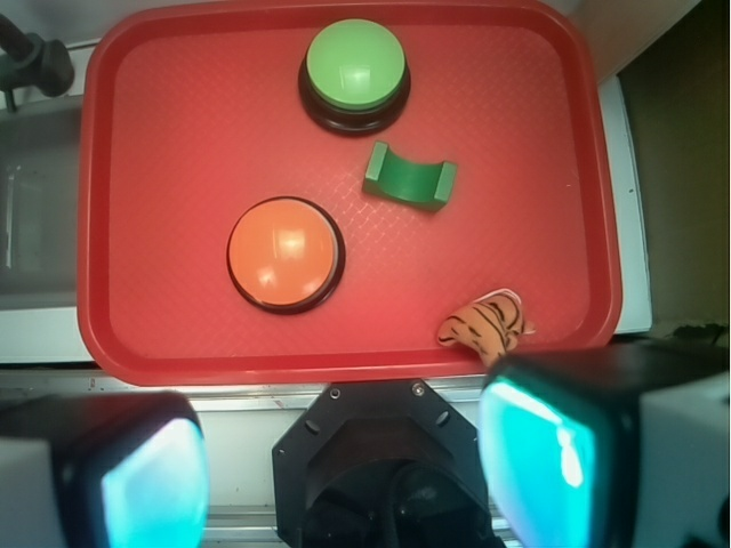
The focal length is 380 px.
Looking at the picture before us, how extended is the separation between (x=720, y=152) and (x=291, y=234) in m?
0.302

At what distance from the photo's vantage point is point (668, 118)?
268 mm

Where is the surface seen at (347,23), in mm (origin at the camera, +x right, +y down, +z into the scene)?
(0, -192, 273)

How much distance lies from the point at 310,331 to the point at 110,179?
201 millimetres

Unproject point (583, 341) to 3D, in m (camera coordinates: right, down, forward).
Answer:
(0.186, 0.049, 0.288)

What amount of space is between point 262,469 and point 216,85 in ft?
1.008

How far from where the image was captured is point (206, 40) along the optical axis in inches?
11.84

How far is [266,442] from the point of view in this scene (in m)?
0.287

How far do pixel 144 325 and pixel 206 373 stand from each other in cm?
6.4

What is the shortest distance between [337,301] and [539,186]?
0.620 feet

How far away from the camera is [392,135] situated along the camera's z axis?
29.9 centimetres

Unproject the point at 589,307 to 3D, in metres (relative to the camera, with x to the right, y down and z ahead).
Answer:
(0.195, 0.023, 0.294)

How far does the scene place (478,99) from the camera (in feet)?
0.997

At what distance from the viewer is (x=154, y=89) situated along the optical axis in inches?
11.69

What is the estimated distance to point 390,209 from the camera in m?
0.296

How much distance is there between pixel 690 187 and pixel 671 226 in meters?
0.035

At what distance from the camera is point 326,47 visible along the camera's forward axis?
0.271 meters

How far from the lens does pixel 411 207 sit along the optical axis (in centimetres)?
29.6
